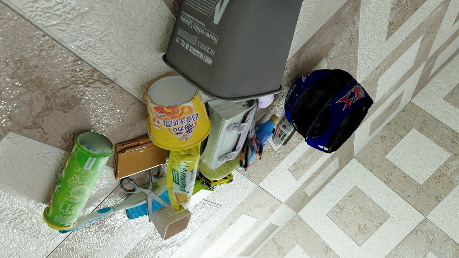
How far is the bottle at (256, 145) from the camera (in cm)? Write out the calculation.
Edge pixels: (273, 114), (245, 170)
Actual size ≈ 21.7 cm
Apparent size = √((273 - 245)² + (170 - 114)²) = 63 px
Focal length ≈ 330 px
Distance = focal length · actual size / apparent size = 330 · 21.7 / 63 = 113.7 cm
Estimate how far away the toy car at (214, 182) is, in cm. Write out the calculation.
Edge pixels: (196, 178), (232, 180)
Actual size ≈ 12.1 cm
Apparent size = √((232 - 196)² + (180 - 178)²) = 36 px
Distance = focal length · actual size / apparent size = 330 · 12.1 / 36 = 110.9 cm
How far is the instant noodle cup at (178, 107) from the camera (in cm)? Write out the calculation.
Edge pixels: (175, 73), (175, 150)
Actual size ≈ 16.0 cm
Apparent size = 150 - 73 = 77 px
Distance = focal length · actual size / apparent size = 330 · 16.0 / 77 = 68.6 cm
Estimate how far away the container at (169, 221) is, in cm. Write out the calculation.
Edge pixels: (156, 229), (189, 210)
Actual size ≈ 11.4 cm
Apparent size = √((189 - 156)² + (229 - 210)²) = 38 px
Distance = focal length · actual size / apparent size = 330 · 11.4 / 38 = 99.0 cm
